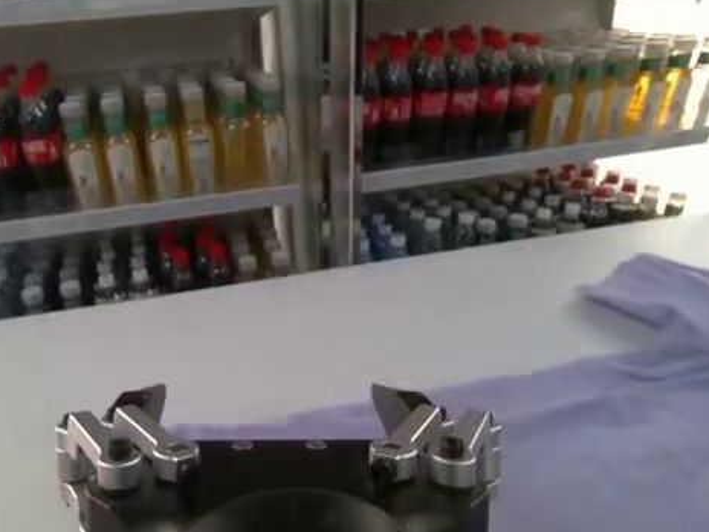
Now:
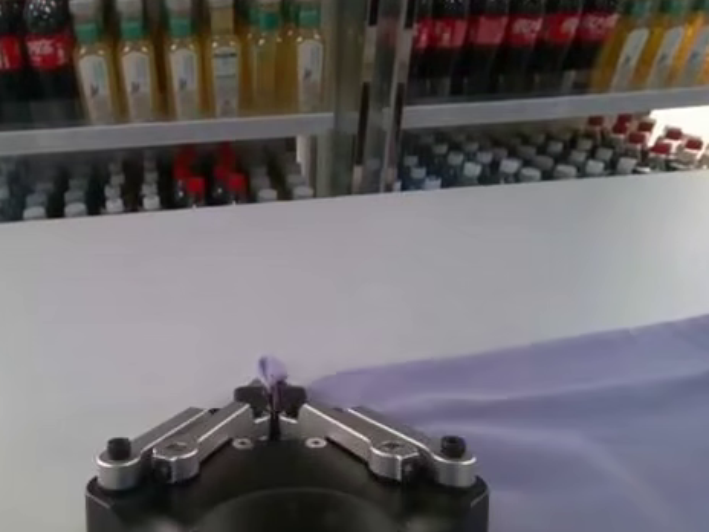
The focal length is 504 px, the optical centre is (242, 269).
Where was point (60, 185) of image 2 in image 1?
[55, 263]
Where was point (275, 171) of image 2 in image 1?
[254, 237]
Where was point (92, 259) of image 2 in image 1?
[90, 343]
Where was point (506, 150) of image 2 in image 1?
[464, 202]
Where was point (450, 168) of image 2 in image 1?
[413, 224]
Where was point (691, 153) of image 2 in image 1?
[628, 196]
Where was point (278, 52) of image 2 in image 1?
[247, 135]
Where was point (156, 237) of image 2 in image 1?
[143, 321]
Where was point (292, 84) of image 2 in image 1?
[261, 162]
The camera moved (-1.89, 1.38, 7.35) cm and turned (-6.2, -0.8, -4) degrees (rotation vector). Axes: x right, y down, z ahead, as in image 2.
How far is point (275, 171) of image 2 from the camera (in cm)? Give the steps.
In image 1: (254, 237)
Lens distortion: small
Corrected for the turn = (254, 237) rotated by (6.2, 0.8, 4) degrees = (265, 183)
Shift in y = 183 - 171 = 12 px
Pixels from centre = 183 - 269 = -86 px
Depth = (focal length * move down - pixels from centre * move ahead) / shift = (504 * 1.38 - (-86) * 7.35) / 12 = (695.52 - (-632.1)) / 12 = 1327.62 / 12 = 110.6 cm
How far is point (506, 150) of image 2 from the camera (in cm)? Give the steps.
In image 1: (464, 202)
Lens distortion: small
Corrected for the turn = (464, 202) rotated by (6.2, 0.8, 4) degrees = (483, 161)
Shift in x = 483 - 506 = -23 px
Pixels from centre = 483 - 242 = 241 px
Depth = (focal length * move right - pixels from centre * move ahead) / shift = (504 * (-1.89) - 241 * 7.35) / (-23) = (-952.56 - 1771.35) / (-23) = -2723.91 / (-23) = 118.4 cm
